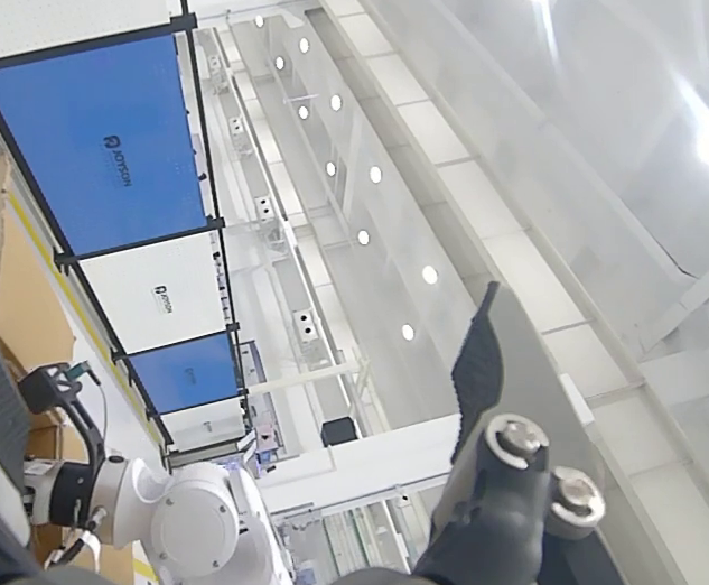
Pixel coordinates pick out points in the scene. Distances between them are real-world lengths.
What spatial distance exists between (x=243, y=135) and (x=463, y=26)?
304.9 cm

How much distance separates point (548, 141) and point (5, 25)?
4828 mm

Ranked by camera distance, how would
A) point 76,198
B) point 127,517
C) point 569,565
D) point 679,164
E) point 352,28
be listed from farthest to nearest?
point 352,28 → point 679,164 → point 76,198 → point 127,517 → point 569,565

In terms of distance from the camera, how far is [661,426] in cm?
522.3

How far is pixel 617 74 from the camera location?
481.6 cm

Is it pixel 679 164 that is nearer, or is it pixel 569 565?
pixel 569 565

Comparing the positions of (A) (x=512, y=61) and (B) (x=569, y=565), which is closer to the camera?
(B) (x=569, y=565)

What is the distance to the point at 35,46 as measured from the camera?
2097 millimetres

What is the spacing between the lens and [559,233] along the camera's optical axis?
18.690 feet

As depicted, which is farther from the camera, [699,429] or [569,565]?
[699,429]

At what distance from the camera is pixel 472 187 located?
20.090 ft

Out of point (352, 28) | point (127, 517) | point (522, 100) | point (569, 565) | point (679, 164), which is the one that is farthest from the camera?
point (352, 28)

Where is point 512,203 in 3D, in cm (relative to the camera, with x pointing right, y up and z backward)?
(159.7, 93.2, -601.8)

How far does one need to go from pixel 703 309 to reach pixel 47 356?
204.30 inches

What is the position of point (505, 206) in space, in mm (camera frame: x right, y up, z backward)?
(1544, 906, -6069)

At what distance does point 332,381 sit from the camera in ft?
23.176

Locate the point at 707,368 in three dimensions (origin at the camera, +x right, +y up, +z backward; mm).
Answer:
(2755, -594, -4894)

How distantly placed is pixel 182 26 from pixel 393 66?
16.095ft

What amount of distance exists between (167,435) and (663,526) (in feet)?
14.560

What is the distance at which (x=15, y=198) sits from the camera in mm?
2503

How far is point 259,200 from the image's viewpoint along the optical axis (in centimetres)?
703.6

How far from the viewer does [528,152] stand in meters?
5.729

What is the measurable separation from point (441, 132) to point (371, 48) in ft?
5.107
